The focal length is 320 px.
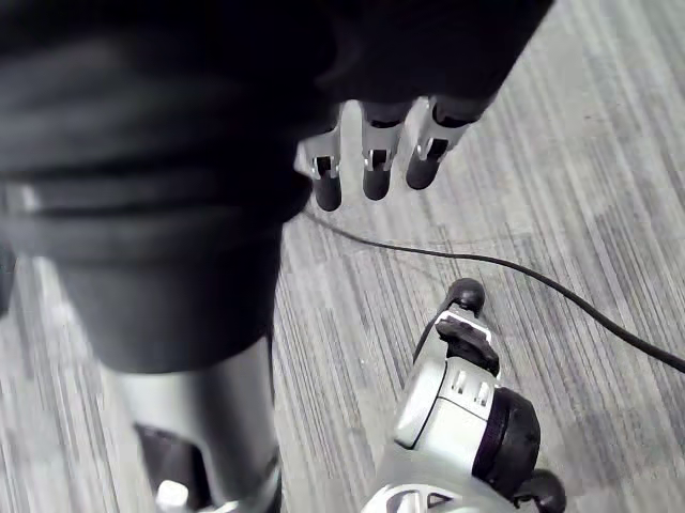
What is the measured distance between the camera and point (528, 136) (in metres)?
0.542

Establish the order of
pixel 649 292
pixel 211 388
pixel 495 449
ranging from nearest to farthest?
pixel 211 388 → pixel 495 449 → pixel 649 292

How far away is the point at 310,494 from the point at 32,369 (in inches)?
31.18

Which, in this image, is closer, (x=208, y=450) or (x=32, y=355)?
(x=208, y=450)

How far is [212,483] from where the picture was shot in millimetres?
91

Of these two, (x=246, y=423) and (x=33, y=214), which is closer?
(x=33, y=214)

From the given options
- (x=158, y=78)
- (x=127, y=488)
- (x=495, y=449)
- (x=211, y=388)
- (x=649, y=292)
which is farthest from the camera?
(x=127, y=488)

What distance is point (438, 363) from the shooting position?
290 mm

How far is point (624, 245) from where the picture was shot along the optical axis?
0.504 m

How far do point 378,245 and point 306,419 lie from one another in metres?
0.372

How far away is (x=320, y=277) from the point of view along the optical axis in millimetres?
636

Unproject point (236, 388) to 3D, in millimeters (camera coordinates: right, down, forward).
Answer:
(-25, 31, 82)

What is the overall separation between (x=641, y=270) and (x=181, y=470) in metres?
0.666

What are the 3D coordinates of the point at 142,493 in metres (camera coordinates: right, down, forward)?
(-0.440, 0.519, 0.729)

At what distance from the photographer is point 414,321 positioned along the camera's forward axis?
0.587 metres

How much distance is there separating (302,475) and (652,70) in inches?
37.01

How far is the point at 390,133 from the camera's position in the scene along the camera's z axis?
13.7 cm

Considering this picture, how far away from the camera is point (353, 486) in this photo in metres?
0.607

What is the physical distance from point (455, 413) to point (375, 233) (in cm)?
39.7

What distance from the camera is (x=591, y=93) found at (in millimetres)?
520

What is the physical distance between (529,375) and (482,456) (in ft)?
1.184

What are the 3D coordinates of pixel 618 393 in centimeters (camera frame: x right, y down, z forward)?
(45.1, 20.0, 50.3)

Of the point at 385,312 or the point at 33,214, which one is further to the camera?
the point at 385,312
